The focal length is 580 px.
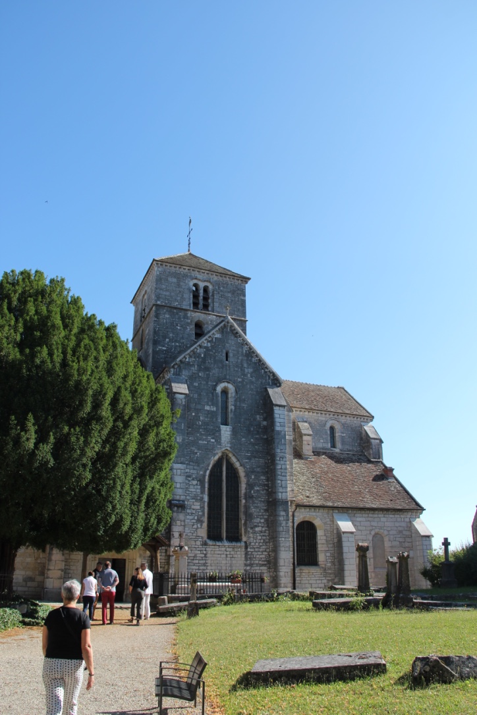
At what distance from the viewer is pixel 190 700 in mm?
6848

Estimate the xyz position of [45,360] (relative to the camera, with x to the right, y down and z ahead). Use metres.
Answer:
(-6.08, 0.09, 18.42)

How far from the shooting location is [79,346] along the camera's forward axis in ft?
65.1

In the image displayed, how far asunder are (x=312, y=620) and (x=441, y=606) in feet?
13.2

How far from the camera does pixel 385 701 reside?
6.96 meters

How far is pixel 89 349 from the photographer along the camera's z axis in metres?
20.1

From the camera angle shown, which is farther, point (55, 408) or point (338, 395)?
point (338, 395)

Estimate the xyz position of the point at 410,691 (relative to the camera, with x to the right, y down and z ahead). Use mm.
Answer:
(2135, 4143, 7238)

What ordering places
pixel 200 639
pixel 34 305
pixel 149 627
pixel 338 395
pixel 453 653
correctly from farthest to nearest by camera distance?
pixel 338 395 > pixel 34 305 > pixel 149 627 > pixel 200 639 > pixel 453 653

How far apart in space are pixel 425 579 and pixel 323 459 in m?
8.82

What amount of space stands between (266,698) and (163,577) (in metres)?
15.7

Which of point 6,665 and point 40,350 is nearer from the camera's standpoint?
point 6,665

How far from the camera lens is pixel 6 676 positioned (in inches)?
385

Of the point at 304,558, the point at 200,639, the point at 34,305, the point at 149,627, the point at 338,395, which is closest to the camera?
the point at 200,639

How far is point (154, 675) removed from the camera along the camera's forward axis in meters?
9.81

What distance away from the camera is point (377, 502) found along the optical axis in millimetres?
32031

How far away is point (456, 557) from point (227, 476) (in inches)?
479

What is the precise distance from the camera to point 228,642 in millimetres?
12000

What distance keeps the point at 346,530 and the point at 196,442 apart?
901cm

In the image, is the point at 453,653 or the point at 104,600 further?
the point at 104,600

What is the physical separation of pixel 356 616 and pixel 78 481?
8952 mm

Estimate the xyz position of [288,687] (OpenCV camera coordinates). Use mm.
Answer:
(683, 4470, 7918)

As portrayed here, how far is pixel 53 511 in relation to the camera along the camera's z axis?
59.4 feet
